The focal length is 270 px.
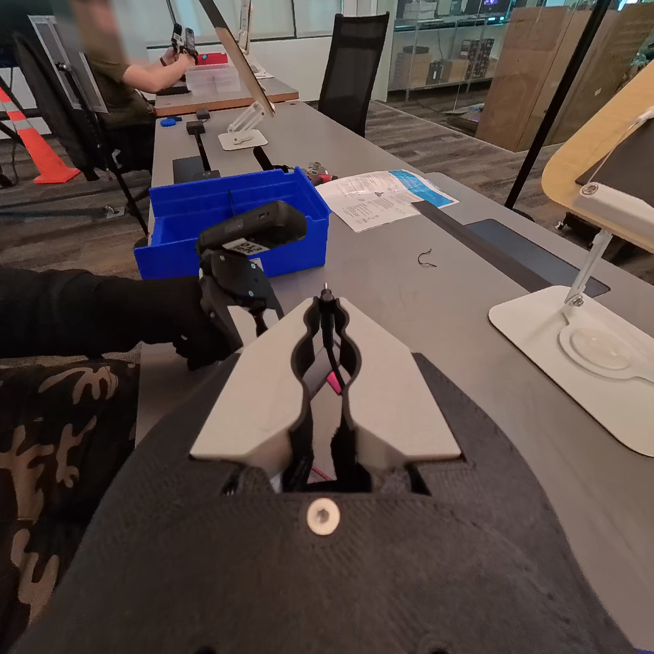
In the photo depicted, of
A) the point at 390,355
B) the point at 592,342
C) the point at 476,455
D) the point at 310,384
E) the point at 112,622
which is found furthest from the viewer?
the point at 592,342

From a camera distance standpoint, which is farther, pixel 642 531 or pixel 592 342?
pixel 592 342

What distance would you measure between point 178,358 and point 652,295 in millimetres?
706

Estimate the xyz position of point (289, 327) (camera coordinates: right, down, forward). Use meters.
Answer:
(-0.015, 0.000, 0.107)

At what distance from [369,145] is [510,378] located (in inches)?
38.33

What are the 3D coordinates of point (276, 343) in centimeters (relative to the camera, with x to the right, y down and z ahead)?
(-1.8, 0.6, 9.8)

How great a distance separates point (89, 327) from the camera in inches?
11.24

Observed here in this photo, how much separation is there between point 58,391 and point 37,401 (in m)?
0.021

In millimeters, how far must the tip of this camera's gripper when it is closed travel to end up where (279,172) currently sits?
495

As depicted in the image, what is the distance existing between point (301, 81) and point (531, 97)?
3.308m

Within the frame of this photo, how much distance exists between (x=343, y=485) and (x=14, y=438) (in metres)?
0.379

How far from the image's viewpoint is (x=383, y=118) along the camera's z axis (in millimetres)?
3768

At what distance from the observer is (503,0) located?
376.4 cm

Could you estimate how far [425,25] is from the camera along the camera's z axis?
384.4 centimetres

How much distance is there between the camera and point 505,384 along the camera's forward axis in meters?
0.329

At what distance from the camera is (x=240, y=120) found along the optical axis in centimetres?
109.7

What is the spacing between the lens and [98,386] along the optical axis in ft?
1.271

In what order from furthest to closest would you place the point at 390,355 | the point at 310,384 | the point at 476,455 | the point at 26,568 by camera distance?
the point at 26,568 → the point at 310,384 → the point at 390,355 → the point at 476,455

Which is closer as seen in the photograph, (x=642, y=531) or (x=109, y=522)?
(x=109, y=522)

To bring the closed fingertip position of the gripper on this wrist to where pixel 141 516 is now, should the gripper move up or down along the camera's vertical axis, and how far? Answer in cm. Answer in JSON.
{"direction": "down", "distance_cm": 5.1}

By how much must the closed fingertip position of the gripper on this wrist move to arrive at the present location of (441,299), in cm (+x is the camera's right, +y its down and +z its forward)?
(17.9, -2.8, 27.8)

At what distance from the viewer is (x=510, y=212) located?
1.976ft

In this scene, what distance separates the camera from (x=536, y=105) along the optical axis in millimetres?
2437

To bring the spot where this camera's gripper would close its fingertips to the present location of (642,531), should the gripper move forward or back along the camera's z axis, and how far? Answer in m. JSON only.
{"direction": "forward", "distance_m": 0.080}

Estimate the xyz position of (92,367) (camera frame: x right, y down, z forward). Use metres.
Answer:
(-0.357, 0.061, 0.418)

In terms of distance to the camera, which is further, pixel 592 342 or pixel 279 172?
pixel 279 172

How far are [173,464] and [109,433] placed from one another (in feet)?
1.335
